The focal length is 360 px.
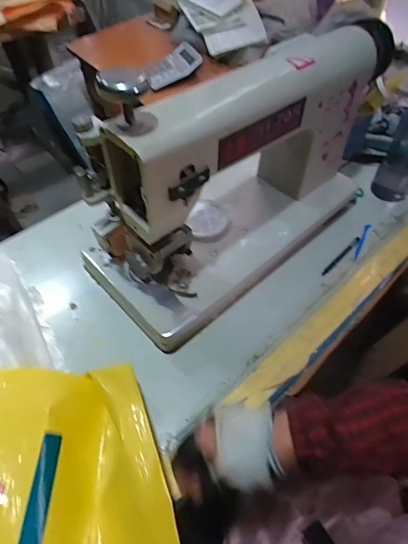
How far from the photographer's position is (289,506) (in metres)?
0.49

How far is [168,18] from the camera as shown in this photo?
4.157 ft

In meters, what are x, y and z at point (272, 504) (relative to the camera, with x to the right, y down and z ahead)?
(0.094, 0.321, 0.493)

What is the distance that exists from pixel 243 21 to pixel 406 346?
1.04 meters

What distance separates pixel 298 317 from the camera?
57.6 centimetres

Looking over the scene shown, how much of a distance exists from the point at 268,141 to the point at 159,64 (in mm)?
745

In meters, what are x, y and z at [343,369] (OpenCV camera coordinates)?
(0.415, 0.288, 1.057)

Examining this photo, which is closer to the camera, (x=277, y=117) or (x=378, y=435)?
(x=378, y=435)

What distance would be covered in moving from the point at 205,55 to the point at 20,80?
1284 millimetres

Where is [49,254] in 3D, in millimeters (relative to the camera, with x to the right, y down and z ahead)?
(-282, -32, 653)

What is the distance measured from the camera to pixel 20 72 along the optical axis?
1802 millimetres

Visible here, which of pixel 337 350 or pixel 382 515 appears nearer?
pixel 382 515

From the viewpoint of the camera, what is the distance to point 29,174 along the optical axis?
2150 mm

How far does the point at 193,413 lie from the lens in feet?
1.60

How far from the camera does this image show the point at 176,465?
0.40 m

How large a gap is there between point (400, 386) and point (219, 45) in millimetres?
1068

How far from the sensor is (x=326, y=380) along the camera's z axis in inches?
43.10

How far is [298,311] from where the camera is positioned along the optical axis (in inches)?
22.89

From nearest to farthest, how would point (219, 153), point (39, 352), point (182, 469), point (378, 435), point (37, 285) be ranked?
point (378, 435) < point (182, 469) < point (219, 153) < point (39, 352) < point (37, 285)

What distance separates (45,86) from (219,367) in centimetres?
152.1

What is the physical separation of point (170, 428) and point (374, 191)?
653 millimetres

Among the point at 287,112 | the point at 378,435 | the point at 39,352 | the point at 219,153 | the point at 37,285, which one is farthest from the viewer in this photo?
the point at 37,285

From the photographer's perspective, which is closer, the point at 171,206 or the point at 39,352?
the point at 171,206
